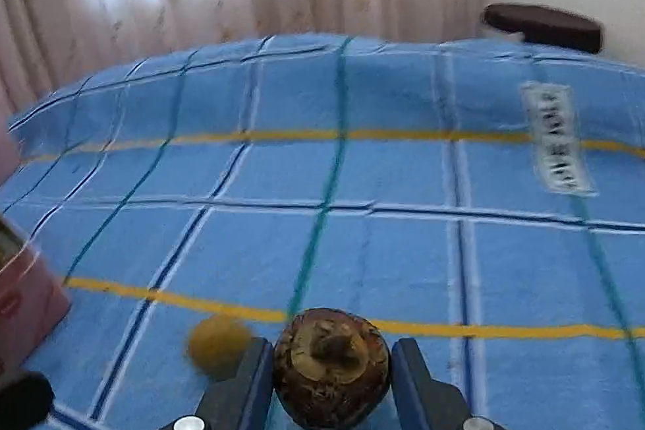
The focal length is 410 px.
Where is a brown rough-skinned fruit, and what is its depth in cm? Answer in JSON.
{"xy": [330, 357], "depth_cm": 11.5}
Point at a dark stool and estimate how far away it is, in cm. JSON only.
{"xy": [542, 24], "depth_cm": 143.1}
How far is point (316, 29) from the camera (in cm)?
129.9
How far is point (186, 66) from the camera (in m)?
0.341
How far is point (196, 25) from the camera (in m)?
1.061
